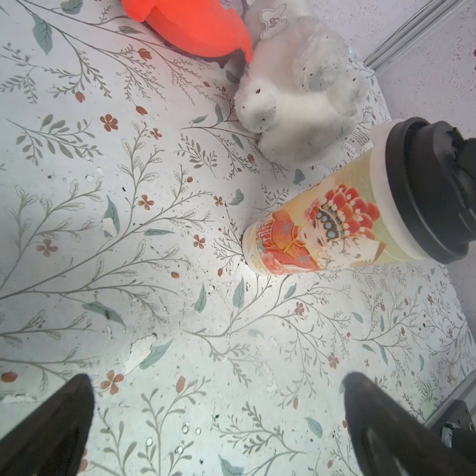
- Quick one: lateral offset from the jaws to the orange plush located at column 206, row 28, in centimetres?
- I'd say 2.0 cm to the left.
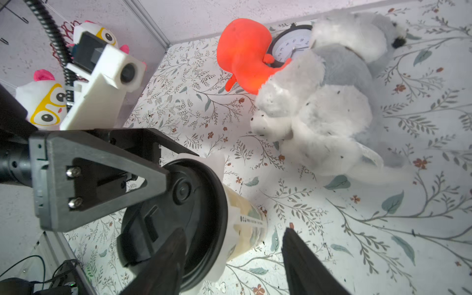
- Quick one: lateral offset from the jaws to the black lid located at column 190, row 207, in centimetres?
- I'd say 3.1 cm to the left.
